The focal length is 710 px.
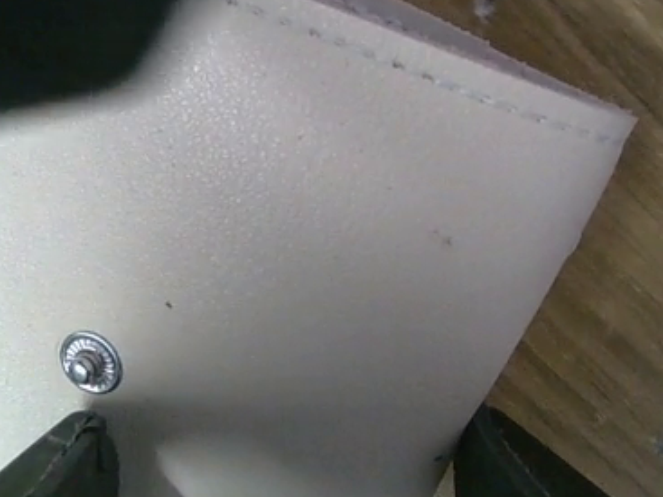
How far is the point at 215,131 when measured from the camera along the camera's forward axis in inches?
3.01

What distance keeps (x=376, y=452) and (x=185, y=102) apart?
0.158 feet

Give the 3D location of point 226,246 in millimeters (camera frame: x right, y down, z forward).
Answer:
(-12, 0, 81)

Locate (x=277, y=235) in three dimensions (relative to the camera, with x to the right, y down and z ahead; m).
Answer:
(-0.006, -0.002, 0.080)

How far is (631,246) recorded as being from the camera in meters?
0.097

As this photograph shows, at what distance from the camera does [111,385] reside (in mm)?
89

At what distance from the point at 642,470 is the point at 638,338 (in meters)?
0.019

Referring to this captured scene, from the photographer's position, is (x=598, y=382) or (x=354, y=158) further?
(x=598, y=382)

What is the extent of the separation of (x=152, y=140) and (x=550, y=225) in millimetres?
45

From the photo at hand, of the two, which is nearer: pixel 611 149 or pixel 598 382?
pixel 611 149

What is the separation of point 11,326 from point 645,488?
89 millimetres

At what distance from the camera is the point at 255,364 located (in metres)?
0.085

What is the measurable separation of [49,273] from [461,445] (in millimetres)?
56

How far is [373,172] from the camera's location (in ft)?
0.250

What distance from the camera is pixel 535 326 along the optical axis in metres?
0.101

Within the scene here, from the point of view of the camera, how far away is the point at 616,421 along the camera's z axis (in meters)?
0.102

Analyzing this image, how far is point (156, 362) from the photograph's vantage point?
0.087 metres

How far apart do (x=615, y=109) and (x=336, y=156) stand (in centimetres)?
3.0

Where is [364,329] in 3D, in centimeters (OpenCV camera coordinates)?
(0.4, 0.9, 8.3)

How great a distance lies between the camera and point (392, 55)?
7.2cm
